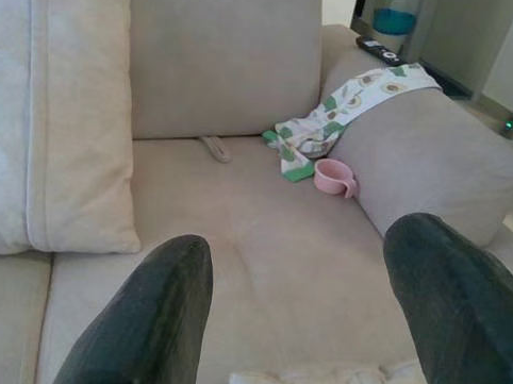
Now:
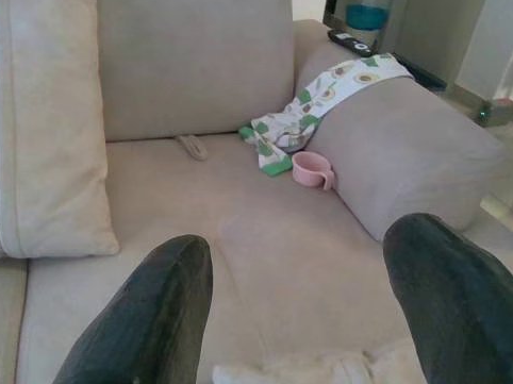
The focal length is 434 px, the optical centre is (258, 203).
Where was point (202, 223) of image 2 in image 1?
[223, 227]
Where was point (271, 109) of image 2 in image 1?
[296, 114]
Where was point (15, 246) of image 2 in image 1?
[41, 239]
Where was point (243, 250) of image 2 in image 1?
[262, 255]
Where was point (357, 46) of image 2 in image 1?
[385, 54]
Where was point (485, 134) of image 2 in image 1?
[510, 148]
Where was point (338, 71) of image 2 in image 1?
[366, 80]
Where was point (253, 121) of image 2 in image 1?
[277, 126]
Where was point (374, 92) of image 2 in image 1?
[400, 101]
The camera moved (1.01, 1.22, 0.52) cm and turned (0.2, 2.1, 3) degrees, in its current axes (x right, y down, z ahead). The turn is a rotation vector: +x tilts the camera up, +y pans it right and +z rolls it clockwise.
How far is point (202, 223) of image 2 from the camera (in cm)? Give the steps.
Match in image 1: (223, 227)
Lens distortion: small
With the camera's turn undone = (223, 227) rotated by (-0.2, -2.1, -3) degrees = (208, 231)
Disparity in y = 231 - 223 = 8 px, too small to triangulate
Depth ≈ 76.0 cm
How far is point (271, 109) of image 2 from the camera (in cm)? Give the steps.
Match in image 1: (296, 114)
Lens distortion: small
With the camera's turn undone = (296, 114) rotated by (-0.2, -2.1, -3) degrees = (275, 114)
Disparity in y = 114 - 109 = 5 px, too small to triangulate
Depth ≈ 101.8 cm
